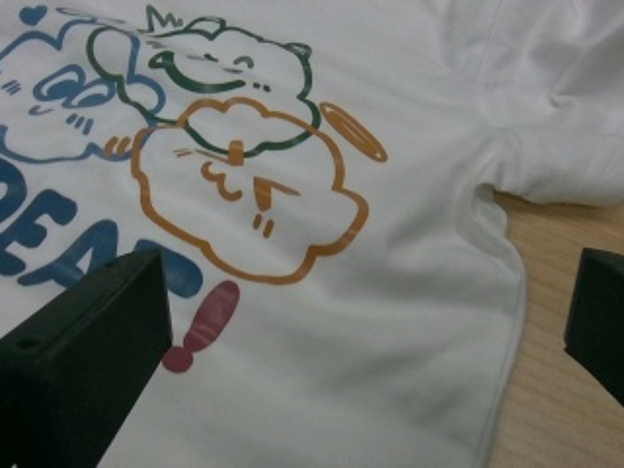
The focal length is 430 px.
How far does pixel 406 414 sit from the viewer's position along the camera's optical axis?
12.8 centimetres

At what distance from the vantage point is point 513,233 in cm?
16.2

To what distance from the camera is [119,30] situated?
234 mm

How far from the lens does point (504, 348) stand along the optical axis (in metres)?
0.14

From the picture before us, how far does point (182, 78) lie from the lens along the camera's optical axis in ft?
0.69

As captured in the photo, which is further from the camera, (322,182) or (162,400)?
(322,182)

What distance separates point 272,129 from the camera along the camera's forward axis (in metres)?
0.19

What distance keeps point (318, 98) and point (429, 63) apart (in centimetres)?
6.4

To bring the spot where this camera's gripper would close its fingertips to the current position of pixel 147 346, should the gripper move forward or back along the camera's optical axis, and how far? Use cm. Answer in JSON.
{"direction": "back", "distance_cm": 2.9}

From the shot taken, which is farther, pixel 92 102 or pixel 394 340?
pixel 92 102

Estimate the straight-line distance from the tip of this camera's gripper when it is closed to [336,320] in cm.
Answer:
4.0

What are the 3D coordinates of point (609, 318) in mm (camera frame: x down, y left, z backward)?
(16, -56, -77)

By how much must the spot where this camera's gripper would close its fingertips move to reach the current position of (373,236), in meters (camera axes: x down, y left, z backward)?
(-0.005, -0.010, -0.049)

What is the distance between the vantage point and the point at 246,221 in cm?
16.5

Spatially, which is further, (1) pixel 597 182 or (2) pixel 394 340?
(1) pixel 597 182

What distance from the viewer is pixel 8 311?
0.475 ft

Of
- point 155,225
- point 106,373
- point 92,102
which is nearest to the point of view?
point 106,373

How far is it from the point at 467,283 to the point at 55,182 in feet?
0.54

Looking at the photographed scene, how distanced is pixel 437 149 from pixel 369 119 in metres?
0.03

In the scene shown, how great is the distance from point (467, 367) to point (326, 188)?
86 mm

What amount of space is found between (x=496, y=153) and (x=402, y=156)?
0.04 metres

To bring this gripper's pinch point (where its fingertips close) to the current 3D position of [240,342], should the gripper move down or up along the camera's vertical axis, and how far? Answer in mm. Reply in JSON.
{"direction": "down", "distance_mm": 29}

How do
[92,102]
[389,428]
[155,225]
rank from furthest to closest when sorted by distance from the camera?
[92,102] → [155,225] → [389,428]

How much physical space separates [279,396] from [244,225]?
0.07 metres

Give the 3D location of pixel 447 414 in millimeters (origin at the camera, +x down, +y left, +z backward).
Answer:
(55, -41, -128)

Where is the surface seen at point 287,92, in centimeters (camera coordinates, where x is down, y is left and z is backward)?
(-6.8, 1.2, -20.5)

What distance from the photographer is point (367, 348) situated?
13.9cm
